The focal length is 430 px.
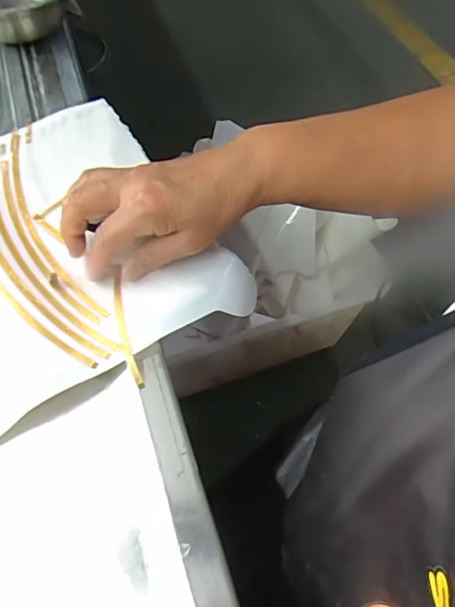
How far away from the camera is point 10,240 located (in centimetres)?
36.2

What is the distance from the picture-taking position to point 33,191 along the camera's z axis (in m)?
0.397

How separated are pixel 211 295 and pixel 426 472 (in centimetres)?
19.8

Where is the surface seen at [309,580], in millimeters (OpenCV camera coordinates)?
(51, 173, 256)

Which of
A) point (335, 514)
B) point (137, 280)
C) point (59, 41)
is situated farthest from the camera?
point (59, 41)

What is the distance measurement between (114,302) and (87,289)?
2.5 cm

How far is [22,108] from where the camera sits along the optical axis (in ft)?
1.575

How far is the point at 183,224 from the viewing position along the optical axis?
30.1 centimetres

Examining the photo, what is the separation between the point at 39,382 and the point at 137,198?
14.4cm

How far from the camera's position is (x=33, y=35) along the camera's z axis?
547 mm

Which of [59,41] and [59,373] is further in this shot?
[59,41]

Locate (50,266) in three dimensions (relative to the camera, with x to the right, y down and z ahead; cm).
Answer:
(-14.1, -2.8, 34.8)

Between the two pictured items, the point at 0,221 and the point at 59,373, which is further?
the point at 0,221

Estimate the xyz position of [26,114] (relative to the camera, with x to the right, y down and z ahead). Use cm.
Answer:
(-21.0, -19.4, 47.3)

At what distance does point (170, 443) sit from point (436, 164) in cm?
26.0

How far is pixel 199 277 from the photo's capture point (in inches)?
13.27

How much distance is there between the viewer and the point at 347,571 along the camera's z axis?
22.9 centimetres

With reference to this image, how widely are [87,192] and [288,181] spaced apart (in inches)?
5.40

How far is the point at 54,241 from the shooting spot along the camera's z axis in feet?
1.201

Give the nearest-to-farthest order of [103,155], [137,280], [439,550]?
[439,550]
[137,280]
[103,155]

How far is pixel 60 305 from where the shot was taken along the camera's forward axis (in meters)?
0.328

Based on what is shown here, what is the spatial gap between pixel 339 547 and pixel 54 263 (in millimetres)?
288

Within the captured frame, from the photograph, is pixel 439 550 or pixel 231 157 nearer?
pixel 439 550
